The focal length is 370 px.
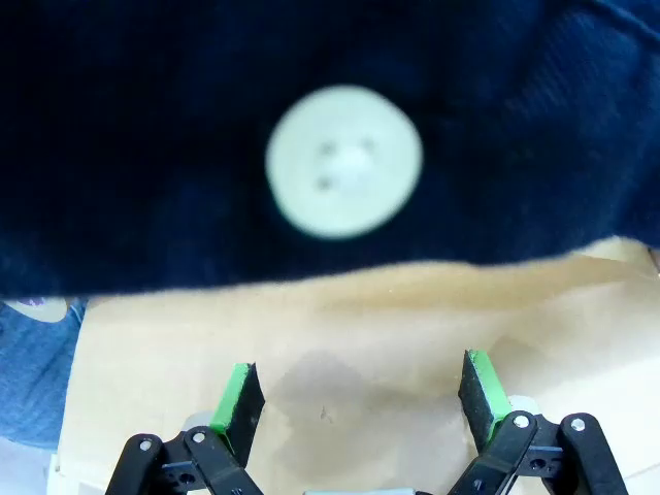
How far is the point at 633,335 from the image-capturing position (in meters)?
0.143

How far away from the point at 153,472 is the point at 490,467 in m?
0.079

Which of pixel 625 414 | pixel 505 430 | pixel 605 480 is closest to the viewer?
pixel 605 480

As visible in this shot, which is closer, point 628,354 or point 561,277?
point 628,354

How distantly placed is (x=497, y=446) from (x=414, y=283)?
4.61 inches

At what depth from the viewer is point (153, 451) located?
0.076 meters

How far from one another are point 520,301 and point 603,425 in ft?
0.253

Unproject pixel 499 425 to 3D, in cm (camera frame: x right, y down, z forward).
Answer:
(4.8, 4.8, 9.0)

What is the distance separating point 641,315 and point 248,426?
0.197 m

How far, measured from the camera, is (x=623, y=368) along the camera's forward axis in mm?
135

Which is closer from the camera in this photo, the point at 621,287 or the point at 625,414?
the point at 625,414

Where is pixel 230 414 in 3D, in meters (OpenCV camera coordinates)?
(-0.028, 0.045, 0.097)

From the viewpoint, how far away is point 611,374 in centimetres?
13.6

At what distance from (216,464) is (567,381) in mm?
153

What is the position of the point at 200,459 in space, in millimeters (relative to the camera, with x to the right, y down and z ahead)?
(-30, 48, 75)

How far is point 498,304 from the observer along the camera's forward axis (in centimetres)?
17.3

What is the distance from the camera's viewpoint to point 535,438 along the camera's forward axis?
0.266ft

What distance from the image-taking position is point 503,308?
0.171 m

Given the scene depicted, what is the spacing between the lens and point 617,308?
15.4 centimetres

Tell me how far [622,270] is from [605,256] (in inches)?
0.53

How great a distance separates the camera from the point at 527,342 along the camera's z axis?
0.158 meters

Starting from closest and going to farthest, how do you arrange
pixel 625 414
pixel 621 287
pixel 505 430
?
pixel 505 430 < pixel 625 414 < pixel 621 287

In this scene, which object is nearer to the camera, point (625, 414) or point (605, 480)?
point (605, 480)
